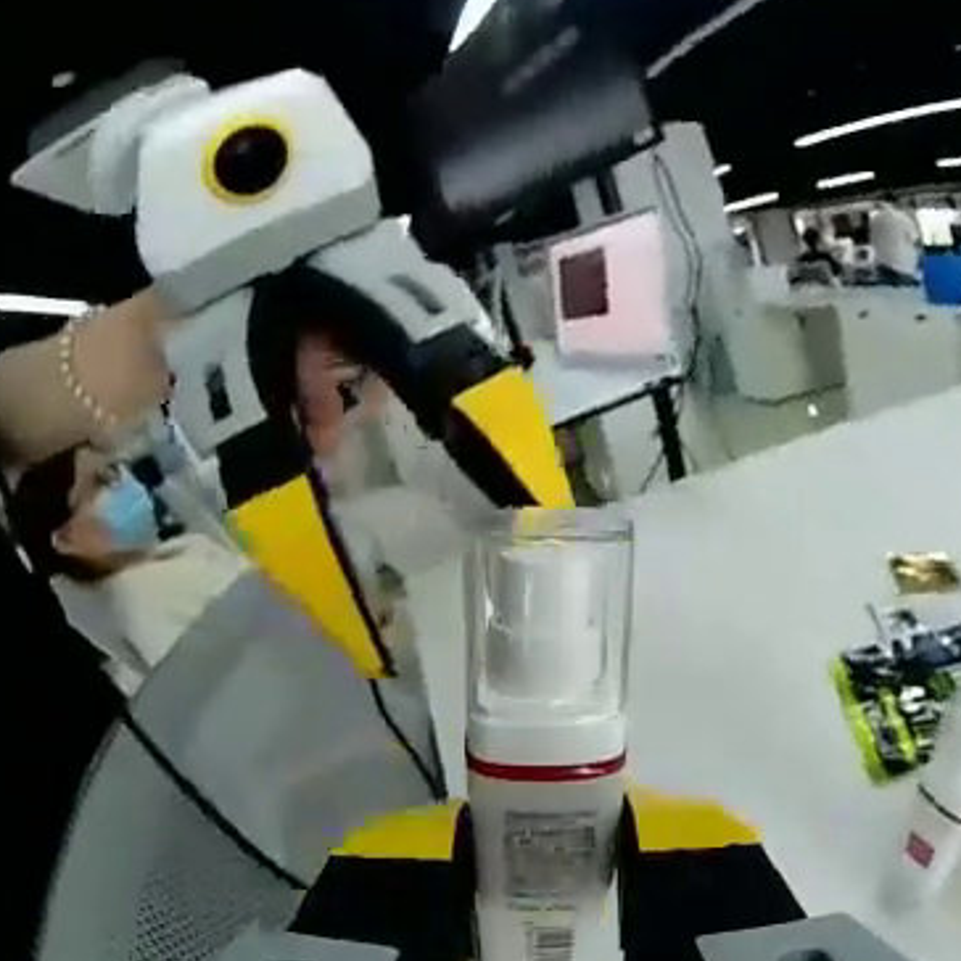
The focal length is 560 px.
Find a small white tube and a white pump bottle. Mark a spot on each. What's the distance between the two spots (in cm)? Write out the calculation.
Small white tube: pixel (951, 803), depth: about 14.6 cm
White pump bottle: pixel (547, 790), depth: about 9.1 cm
Offset across the image: about 15.1 cm
Depth offset = 14.6 - 9.1 = 5.5 cm
Distance = sqrt(offset across the image^2 + depth offset^2) = sqrt(15.1^2 + 5.5^2) = 16.1 cm
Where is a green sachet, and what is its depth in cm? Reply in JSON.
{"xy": [885, 685], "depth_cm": 31.0}
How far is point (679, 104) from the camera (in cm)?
332.9
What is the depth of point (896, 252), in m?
3.024
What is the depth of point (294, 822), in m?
0.265
